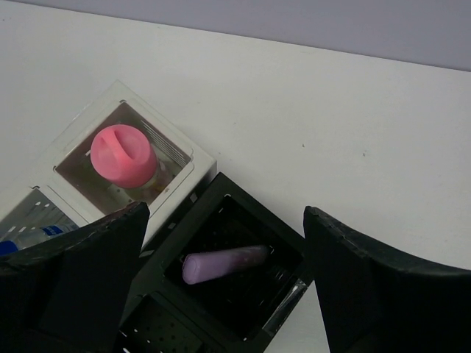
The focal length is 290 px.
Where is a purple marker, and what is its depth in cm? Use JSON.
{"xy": [224, 263], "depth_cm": 24.2}
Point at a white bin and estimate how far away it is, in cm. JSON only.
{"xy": [165, 125], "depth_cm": 22.9}
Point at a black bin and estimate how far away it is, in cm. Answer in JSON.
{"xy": [199, 220], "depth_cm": 21.5}
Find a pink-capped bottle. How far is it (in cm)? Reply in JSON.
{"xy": [123, 154], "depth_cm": 19.3}
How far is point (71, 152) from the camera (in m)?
0.218
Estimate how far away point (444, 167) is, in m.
0.380
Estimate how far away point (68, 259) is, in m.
0.082
